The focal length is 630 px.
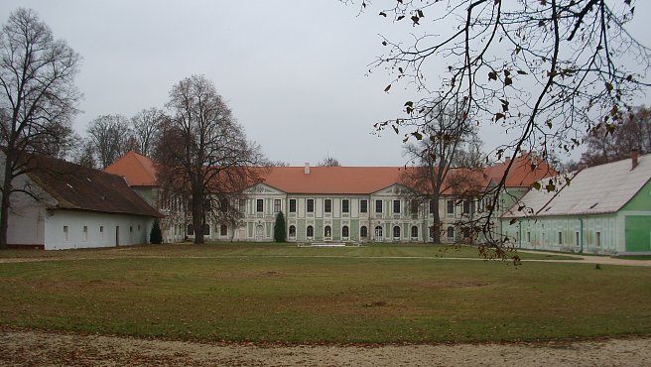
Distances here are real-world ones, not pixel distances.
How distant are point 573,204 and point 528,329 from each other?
40369mm

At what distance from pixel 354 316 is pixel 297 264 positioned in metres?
17.4

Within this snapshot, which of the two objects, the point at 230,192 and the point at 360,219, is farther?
the point at 360,219

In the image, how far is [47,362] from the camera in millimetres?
8266

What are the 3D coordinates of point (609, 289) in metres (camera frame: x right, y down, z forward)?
(8.55, 3.18, 18.92)

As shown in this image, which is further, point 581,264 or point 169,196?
point 169,196

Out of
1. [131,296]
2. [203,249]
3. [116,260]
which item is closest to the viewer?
[131,296]

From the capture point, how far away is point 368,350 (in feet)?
31.4

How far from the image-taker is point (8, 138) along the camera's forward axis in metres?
36.2

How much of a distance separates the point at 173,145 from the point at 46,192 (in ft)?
37.9

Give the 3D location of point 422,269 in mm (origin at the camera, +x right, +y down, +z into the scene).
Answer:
(4266, 3785, 27750)

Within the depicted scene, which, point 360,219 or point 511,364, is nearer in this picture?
point 511,364

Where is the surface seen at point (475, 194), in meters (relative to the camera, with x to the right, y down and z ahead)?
(1.48, 0.11, 6.20)

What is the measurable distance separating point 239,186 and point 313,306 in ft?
121

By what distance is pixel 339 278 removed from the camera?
909 inches

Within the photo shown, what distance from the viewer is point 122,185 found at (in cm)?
6147

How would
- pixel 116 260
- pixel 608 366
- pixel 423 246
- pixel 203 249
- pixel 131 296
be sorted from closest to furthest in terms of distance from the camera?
pixel 608 366 → pixel 131 296 → pixel 116 260 → pixel 203 249 → pixel 423 246

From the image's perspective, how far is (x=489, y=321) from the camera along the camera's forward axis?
1242 centimetres

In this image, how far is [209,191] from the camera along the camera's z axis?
5156cm

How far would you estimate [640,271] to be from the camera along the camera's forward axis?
2662 centimetres

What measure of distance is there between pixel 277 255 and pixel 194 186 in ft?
49.5

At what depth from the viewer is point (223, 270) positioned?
26172 millimetres

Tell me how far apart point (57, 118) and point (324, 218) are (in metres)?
44.1
